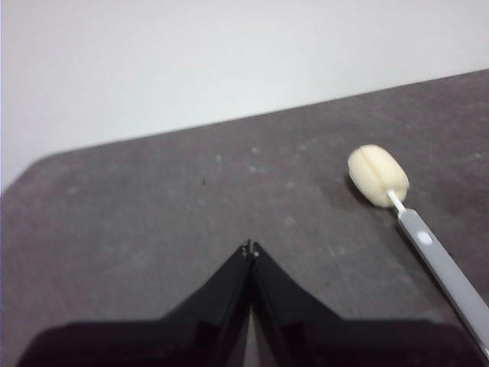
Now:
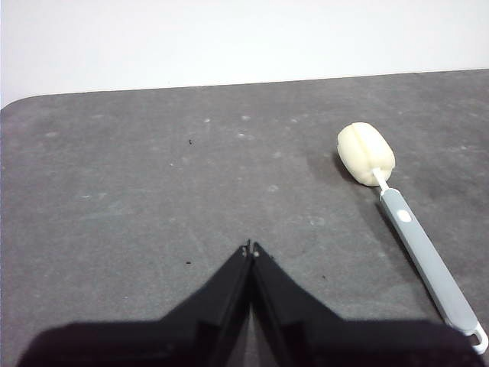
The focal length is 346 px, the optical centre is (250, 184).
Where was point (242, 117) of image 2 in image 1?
[252, 150]
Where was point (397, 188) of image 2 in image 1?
[414, 207]
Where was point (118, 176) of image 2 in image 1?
[139, 225]
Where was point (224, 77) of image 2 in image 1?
[230, 112]
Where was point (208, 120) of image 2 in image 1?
[219, 157]
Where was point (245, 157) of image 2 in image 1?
[259, 191]
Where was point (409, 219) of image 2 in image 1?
[429, 240]
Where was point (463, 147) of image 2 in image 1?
[477, 155]
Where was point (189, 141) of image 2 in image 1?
[203, 182]
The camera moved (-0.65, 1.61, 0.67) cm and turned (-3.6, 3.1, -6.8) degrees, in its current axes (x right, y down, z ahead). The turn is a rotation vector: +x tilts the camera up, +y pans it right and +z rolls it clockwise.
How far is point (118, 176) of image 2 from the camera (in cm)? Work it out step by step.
Same point in image 1: (139, 225)
Lens distortion: small
Without the rotation = (139, 225) rotated by (3.6, -3.1, 6.8) degrees = (116, 189)
Parallax in y = 189 − 176 = 13 px
Pixels from centre = 189 − 184 = 5 px
Depth = (focal length × move down − pixels from centre × move ahead) / parallax = (346 × 1.61 − 5 × 0.67) / 13 = (557.06 − 3.35) / 13 = 553.71 / 13 = 42.6 cm
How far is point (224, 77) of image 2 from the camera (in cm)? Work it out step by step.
Same point in image 1: (230, 112)
Lens distortion: small
Without the rotation = (230, 112) rotated by (3.6, -3.1, 6.8) degrees = (221, 86)
Parallax in y = 86 − 77 = 9 px, too small to triangulate
Estimated depth ≈ 70.0 cm
